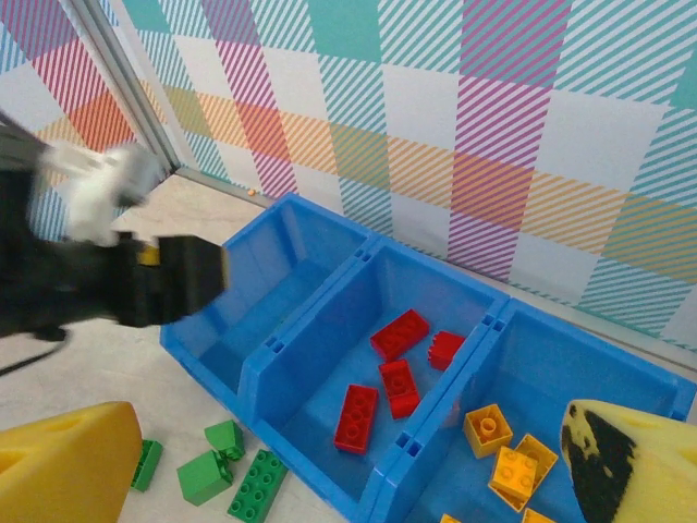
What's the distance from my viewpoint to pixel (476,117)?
Approx. 436 millimetres.
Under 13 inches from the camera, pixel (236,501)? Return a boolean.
False
